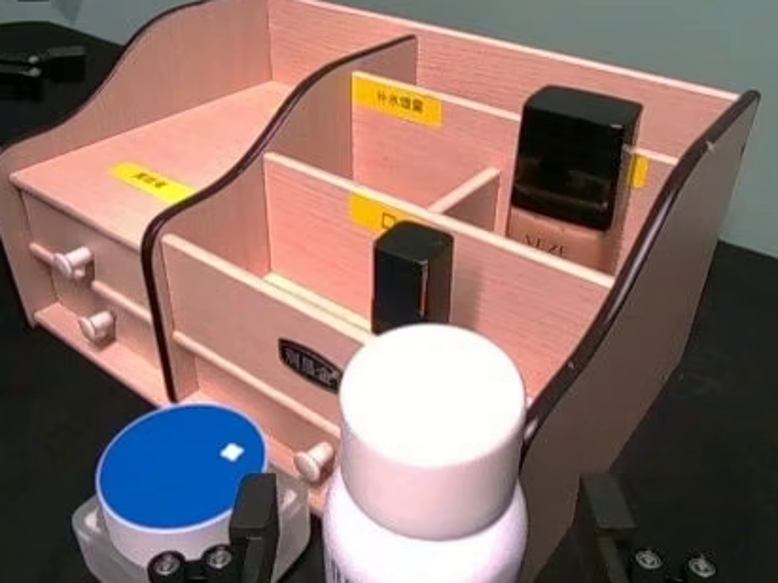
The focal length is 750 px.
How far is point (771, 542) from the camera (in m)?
0.280
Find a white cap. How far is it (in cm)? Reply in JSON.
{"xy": [428, 392], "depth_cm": 13.7}
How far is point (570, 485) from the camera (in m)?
0.259
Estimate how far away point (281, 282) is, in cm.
34.2
